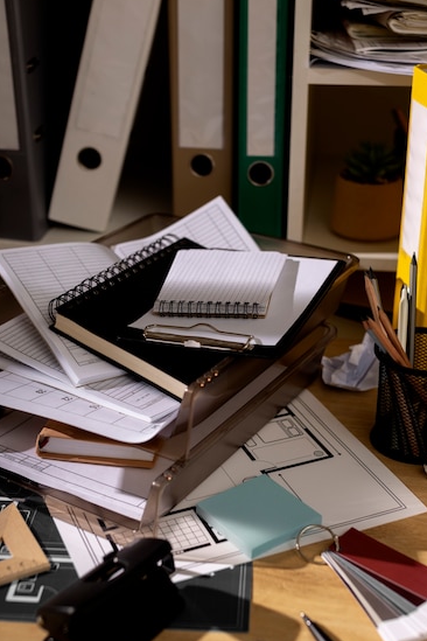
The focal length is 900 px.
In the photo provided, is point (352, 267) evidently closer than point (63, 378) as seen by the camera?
No

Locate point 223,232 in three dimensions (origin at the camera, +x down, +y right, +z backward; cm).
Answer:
(-11, 1, -113)

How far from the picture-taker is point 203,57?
114 centimetres

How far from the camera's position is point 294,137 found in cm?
113

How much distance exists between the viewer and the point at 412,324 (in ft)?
3.00

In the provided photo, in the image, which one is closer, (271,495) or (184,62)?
(271,495)

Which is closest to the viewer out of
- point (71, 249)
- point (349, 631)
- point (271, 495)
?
point (349, 631)

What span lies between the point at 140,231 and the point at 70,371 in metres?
0.34

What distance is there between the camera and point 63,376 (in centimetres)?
90

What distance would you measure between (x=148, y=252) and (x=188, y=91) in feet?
0.76

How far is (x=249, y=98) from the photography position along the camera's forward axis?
45.0 inches

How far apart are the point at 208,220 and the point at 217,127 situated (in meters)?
0.13

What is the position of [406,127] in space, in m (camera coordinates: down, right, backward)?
(-0.26, 0.26, -1.23)

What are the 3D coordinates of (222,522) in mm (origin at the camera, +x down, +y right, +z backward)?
(182, 8, -806)

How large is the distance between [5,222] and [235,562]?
64 centimetres

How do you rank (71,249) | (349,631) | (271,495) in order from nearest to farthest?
(349,631) → (271,495) → (71,249)

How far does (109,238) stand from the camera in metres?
1.15

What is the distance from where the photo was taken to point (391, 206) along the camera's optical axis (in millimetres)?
1217

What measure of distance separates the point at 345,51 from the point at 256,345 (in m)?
0.42

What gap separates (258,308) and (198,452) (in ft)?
0.57

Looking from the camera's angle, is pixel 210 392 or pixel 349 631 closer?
pixel 349 631

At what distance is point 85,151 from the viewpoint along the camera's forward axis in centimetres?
121

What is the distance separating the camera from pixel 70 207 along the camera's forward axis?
1.24 m
